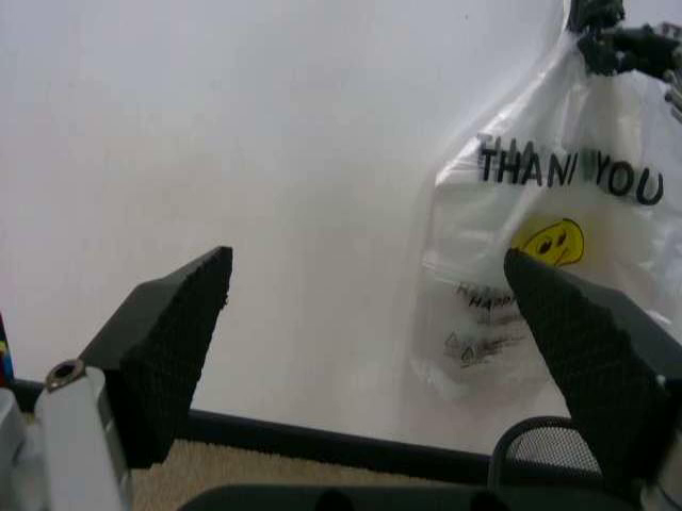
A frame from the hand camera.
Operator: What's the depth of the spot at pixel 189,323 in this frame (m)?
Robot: Roughly 0.094 metres.
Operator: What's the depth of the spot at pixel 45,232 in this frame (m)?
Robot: Roughly 0.514 metres.
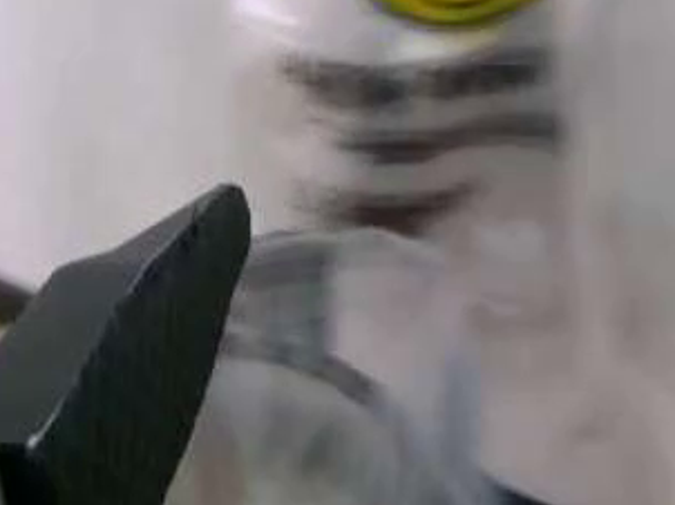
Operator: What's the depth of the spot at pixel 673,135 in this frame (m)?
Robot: Roughly 0.348 metres.
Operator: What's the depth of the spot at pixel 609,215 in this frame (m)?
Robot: Roughly 0.380 metres.
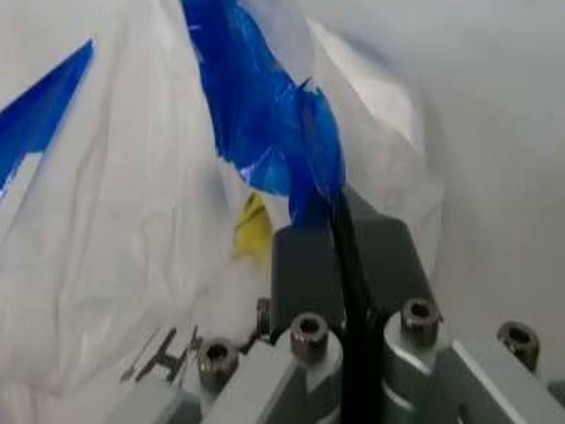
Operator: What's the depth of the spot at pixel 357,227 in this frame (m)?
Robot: Roughly 0.117 metres.
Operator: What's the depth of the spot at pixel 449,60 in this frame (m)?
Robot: Roughly 0.393 metres.
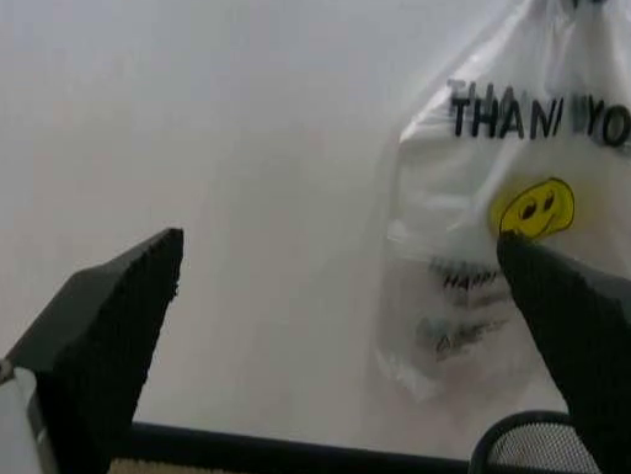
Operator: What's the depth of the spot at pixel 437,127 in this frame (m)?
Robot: Roughly 0.422 metres.
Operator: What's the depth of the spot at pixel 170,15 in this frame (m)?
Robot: Roughly 0.419 metres.
